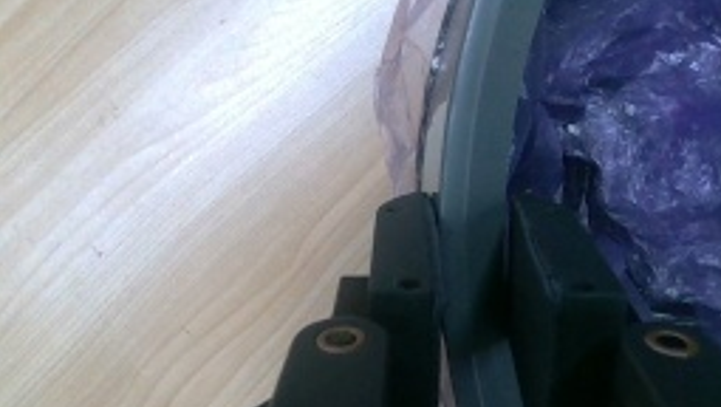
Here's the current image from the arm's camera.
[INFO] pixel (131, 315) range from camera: 39 centimeters
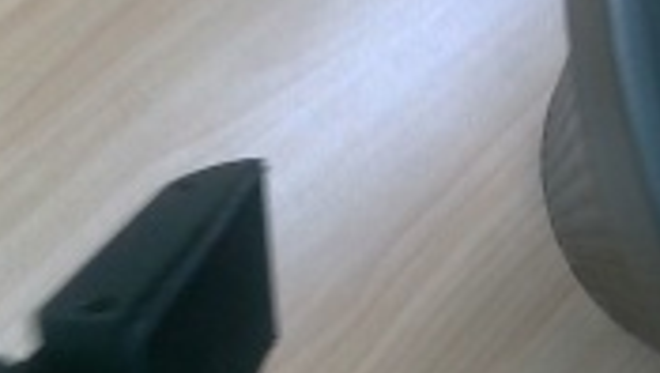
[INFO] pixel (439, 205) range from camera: 38 centimeters
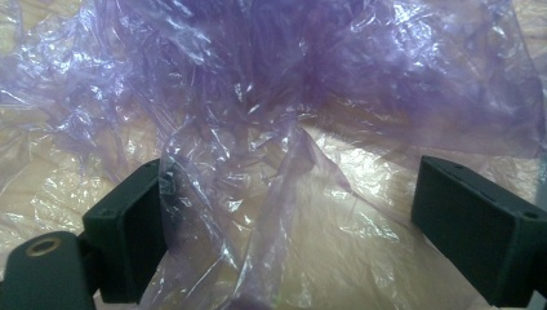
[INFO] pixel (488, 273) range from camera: 7 centimeters
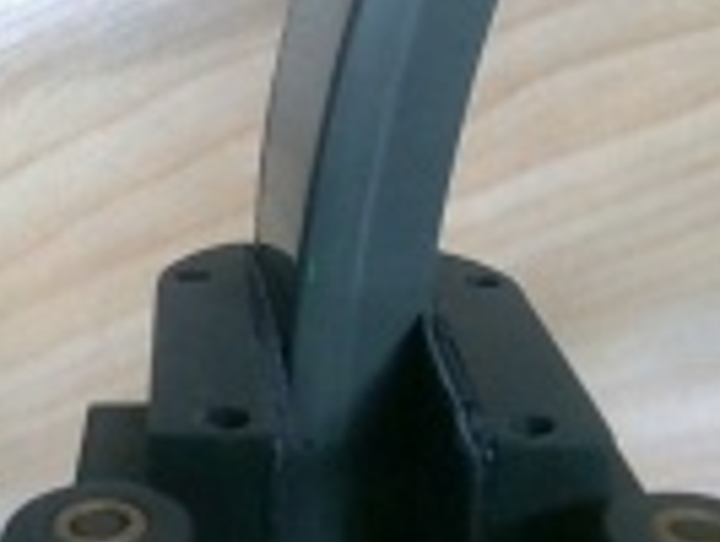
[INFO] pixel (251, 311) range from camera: 9 centimeters
